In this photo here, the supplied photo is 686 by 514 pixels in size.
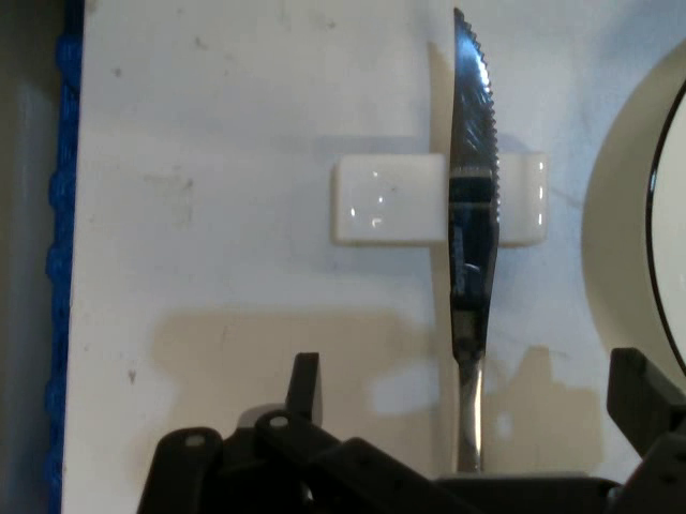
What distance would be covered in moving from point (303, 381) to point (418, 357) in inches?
3.84

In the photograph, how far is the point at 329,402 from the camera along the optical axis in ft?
0.805

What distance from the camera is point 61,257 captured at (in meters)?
0.471

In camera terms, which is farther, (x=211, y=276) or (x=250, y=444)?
(x=211, y=276)

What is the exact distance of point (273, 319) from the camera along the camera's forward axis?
0.247 metres

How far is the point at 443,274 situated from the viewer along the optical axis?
0.241 meters

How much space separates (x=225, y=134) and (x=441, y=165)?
84mm

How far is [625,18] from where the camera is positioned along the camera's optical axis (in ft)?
0.774

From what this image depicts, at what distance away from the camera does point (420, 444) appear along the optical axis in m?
0.243

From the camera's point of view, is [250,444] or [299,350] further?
[299,350]

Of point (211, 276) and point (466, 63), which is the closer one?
point (466, 63)

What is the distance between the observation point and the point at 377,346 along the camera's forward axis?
9.60 inches

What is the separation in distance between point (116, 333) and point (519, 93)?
0.177m

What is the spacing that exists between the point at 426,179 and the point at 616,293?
82 mm

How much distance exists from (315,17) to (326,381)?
13.8 cm

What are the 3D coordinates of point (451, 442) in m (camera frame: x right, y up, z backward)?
(0.040, -0.069, -0.242)

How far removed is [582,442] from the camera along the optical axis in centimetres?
23.8

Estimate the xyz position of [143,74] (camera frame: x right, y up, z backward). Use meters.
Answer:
(-0.077, 0.070, -0.251)

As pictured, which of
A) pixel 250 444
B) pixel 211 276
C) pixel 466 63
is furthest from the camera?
pixel 211 276

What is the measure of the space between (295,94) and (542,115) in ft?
0.301

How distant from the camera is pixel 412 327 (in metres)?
0.243

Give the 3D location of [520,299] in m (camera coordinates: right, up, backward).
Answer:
(0.065, -0.016, -0.239)

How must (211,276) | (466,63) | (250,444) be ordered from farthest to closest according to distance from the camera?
(211,276) > (466,63) > (250,444)
